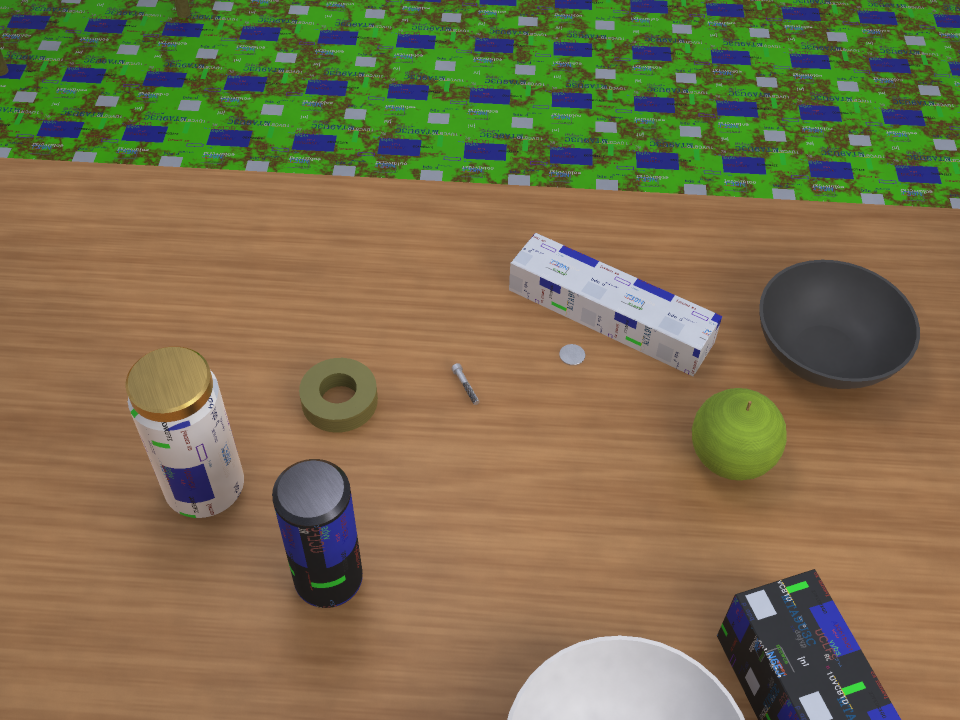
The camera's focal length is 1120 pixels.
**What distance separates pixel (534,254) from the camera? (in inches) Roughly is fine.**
40in

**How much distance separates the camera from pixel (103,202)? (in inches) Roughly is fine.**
44in

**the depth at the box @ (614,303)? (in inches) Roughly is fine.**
39in

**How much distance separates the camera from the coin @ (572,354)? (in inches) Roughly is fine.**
39in

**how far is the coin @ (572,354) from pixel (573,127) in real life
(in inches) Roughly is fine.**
47in

